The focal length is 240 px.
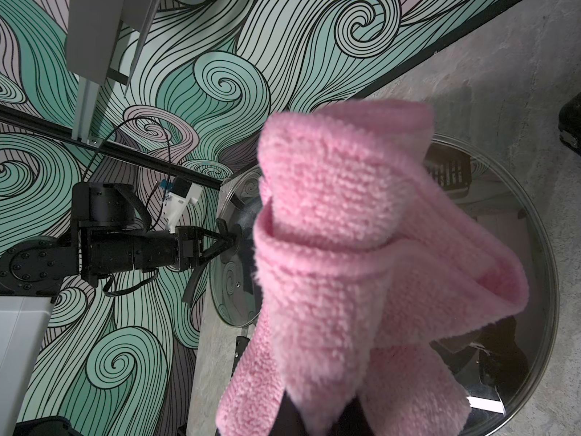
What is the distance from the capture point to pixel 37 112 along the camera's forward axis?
2.222 ft

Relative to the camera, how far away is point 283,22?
412 mm

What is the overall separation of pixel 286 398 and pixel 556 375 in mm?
301

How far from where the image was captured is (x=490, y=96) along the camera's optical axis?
0.979 ft

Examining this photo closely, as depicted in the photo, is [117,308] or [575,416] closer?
[575,416]

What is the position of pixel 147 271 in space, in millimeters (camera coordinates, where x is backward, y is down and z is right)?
(-414, 78, -222)

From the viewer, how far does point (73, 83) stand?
22.72 inches

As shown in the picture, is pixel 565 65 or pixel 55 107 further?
pixel 55 107

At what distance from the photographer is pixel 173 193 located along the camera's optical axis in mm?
442

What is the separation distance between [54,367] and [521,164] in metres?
0.979

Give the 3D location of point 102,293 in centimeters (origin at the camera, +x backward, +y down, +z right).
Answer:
(-71.3, 18.6, -49.5)

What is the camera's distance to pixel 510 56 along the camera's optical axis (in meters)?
0.290

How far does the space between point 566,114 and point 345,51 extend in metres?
0.345

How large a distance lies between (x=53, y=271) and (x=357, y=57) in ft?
1.818

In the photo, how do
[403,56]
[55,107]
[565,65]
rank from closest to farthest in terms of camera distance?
[565,65], [403,56], [55,107]

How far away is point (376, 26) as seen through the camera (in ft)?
1.289

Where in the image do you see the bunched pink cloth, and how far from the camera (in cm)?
(337,245), 5.8 cm

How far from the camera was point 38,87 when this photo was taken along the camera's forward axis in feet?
1.967
